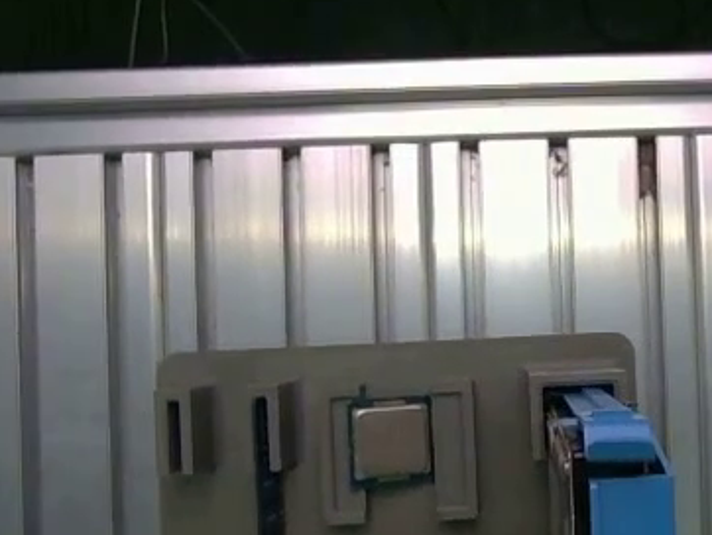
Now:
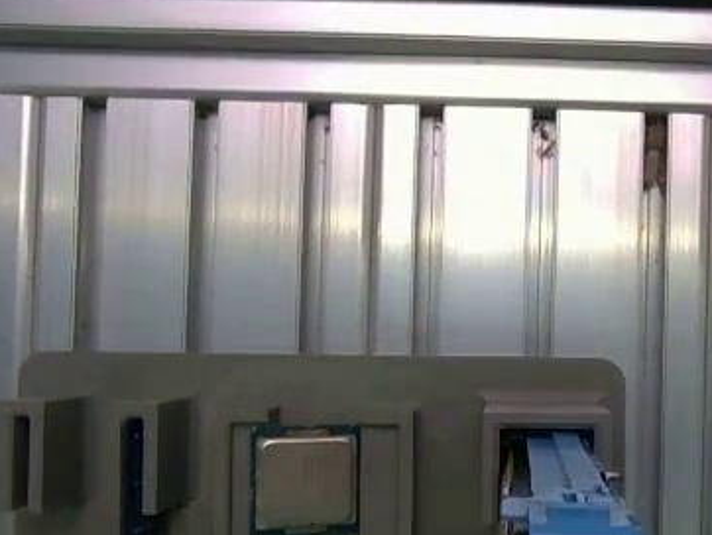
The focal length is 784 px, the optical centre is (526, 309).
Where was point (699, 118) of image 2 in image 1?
[680, 139]
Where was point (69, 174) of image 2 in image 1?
[185, 211]
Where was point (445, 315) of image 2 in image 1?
[489, 306]
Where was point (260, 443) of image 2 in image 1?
[355, 413]
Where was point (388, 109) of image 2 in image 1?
[434, 145]
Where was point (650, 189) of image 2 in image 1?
[644, 197]
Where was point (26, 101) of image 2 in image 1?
[148, 156]
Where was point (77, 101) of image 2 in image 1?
[189, 154]
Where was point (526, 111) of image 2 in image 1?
[543, 141]
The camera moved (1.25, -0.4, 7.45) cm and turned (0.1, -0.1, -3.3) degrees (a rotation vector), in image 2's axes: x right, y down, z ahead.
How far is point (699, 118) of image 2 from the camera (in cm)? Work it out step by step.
Same point in image 1: (680, 139)
Lens distortion: small
Without the rotation = (680, 139) rotated by (-0.1, 0.1, 3.3) degrees = (691, 150)
Disparity in y = 150 - 118 = 32 px
Pixels from centre = 150 - 309 = -159 px
Depth = (focal length * move down - pixels from centre * move ahead) / disparity = (784 * (-0.4) - (-159) * 7.45) / 32 = (-313.6 - (-1184.55)) / 32 = 870.95 / 32 = 27.2 cm
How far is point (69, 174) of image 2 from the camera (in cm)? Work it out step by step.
Same point in image 1: (185, 211)
Lens distortion: small
Without the rotation = (185, 211) rotated by (-0.1, 0.1, 3.3) degrees = (193, 193)
Disparity in x = 193 - 69 = 124 px
Pixels from centre = 193 - 526 = -333 px
Depth = (focal length * move right - pixels from centre * move ahead) / disparity = (784 * 1.25 - (-333) * 7.45) / 124 = (980 - (-2480.85)) / 124 = 3460.85 / 124 = 27.9 cm
